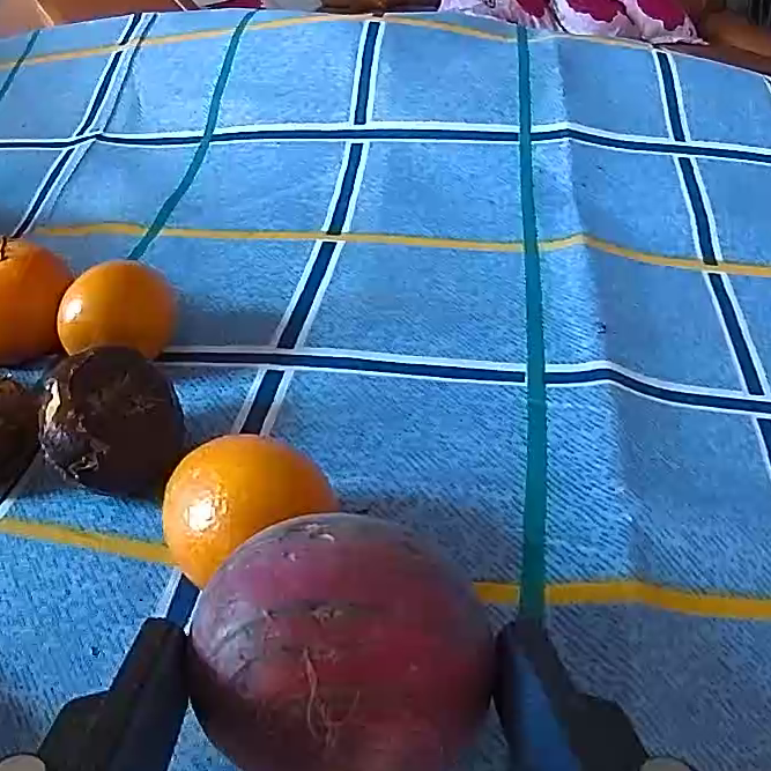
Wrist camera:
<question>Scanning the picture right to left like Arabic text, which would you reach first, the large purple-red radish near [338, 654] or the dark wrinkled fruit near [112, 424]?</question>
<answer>the large purple-red radish</answer>
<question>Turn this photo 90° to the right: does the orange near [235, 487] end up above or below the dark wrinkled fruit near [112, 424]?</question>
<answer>below</answer>
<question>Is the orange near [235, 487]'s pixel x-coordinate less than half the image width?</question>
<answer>yes</answer>
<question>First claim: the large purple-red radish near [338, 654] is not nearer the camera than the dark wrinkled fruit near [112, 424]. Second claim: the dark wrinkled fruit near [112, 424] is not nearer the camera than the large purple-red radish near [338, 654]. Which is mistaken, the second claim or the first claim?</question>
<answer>the first claim</answer>
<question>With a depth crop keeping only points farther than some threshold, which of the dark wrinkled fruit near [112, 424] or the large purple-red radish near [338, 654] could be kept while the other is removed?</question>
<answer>the dark wrinkled fruit</answer>
